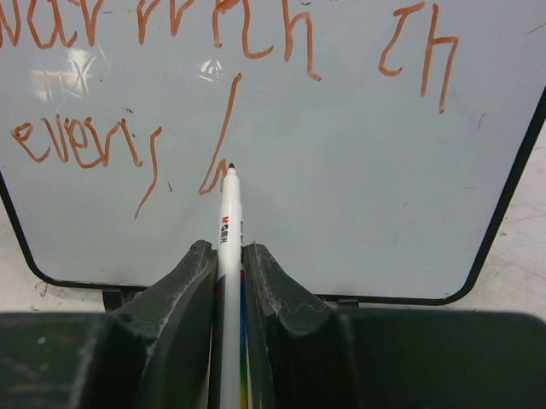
Query: Find the distance between the whiteboard located at column 356, row 204 and the white marker located at column 229, row 213. [cm] Reply in plain English.
Result: ~8.7 centimetres
Query: Find the distance between the spot at pixel column 159, row 316 and the spot at pixel column 368, row 78. [cm] Reply in plain English.
Result: ~14.7 centimetres
Query: Find the distance between the spot at pixel column 39, row 263 and the spot at pixel column 270, row 261. [cm] Reply in plain English.
Result: ~20.5 centimetres
Query: Find the distance between the spot at pixel column 45, row 209 and the spot at pixel column 255, row 22. [cm] Reply in plain English.
Result: ~16.8 centimetres
Query: What's the depth to the white marker located at column 229, row 213, in cm? Reply in plain English.
Result: Approximately 15.3 centimetres.
Query: please estimate depth for the whiteboard located at column 356, row 204
[cm] Reply in plain English.
Result: Close to 21.2 centimetres.
Query: Less than 10 centimetres between the lens and the spot at pixel column 39, row 263?
Result: no
Query: Tell me the distance between the camera and the spot at pixel column 159, row 316. [cm] Reply in plain English.
Result: The camera is 7.2 centimetres from the spot at pixel column 159, row 316.
